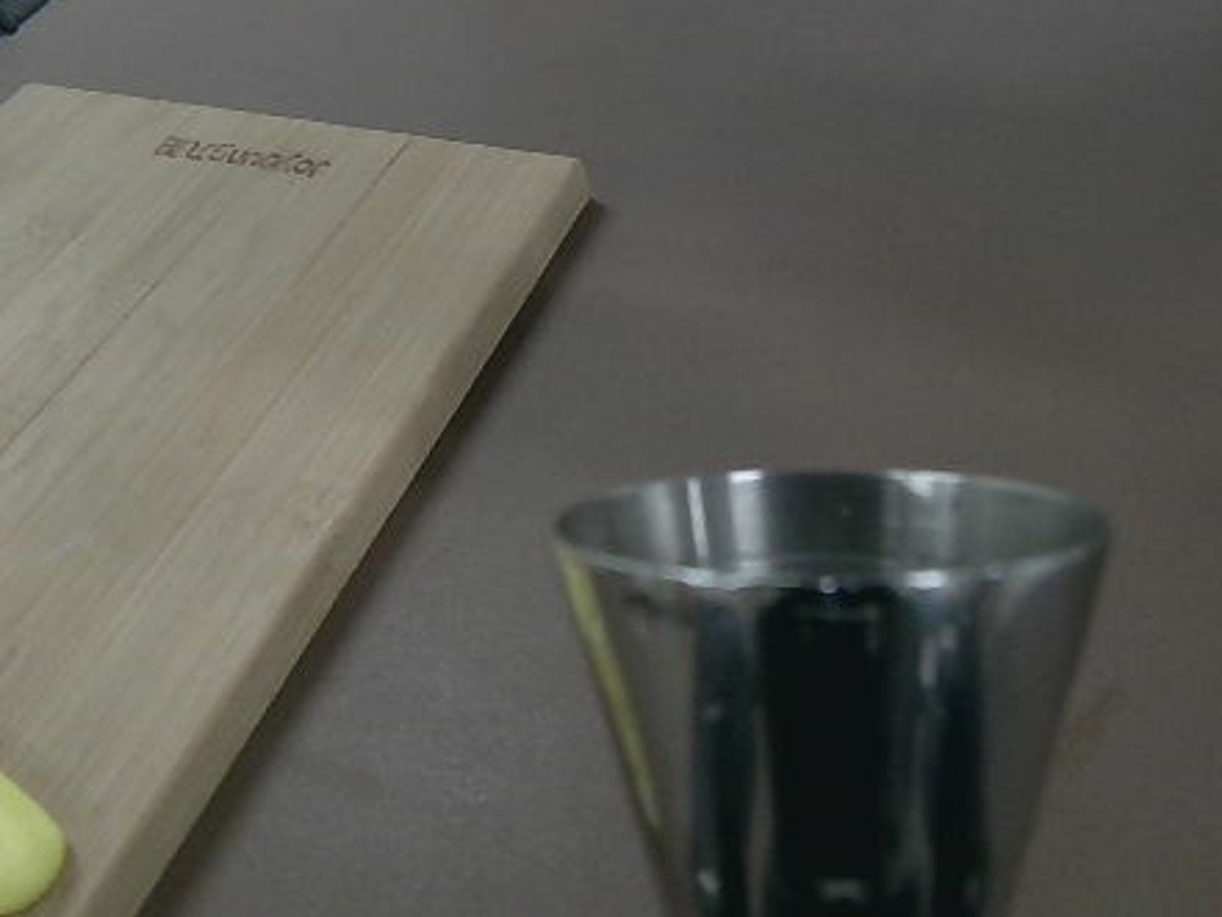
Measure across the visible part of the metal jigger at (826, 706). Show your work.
Real size ≈ 3.6 cm
Endpoints: (605, 706), (1059, 706)
Apparent size = 1059 - 605 = 454 px
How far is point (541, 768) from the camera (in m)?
0.29
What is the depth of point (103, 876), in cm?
26.4
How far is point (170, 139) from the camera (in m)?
0.45
